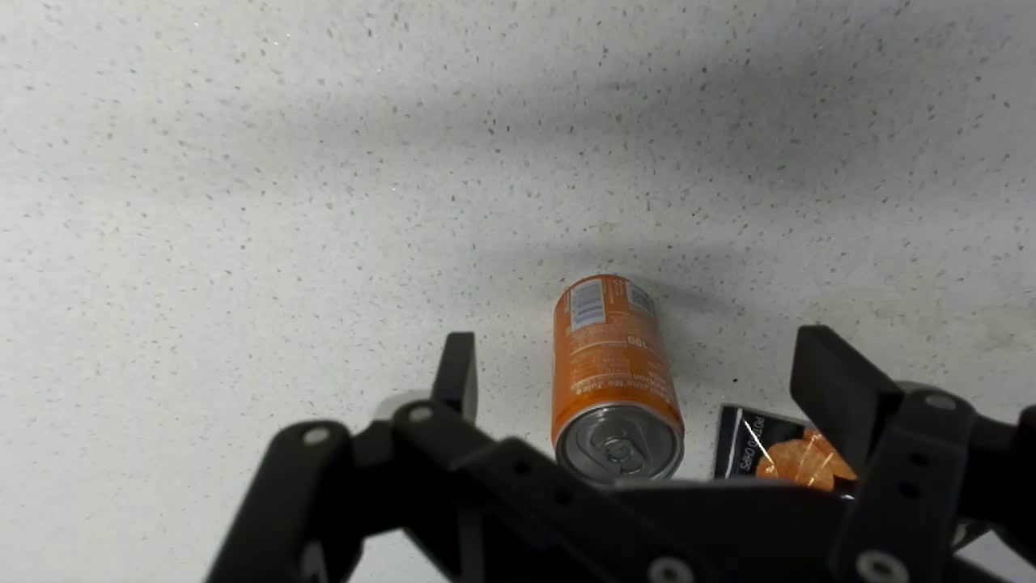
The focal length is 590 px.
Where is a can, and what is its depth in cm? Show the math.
Pixel: (613, 349)
Opposite edges: (553, 379), (672, 379)
Span in pixels = 672 − 553 = 119 px
Real span ≈ 5.2 cm
Distance from the camera = focal length × real span ÷ span in pixels = 590 × 5.2 ÷ 119 = 25.8 cm
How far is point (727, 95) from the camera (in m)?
0.271
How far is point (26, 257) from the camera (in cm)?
32.8
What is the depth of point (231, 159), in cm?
29.5
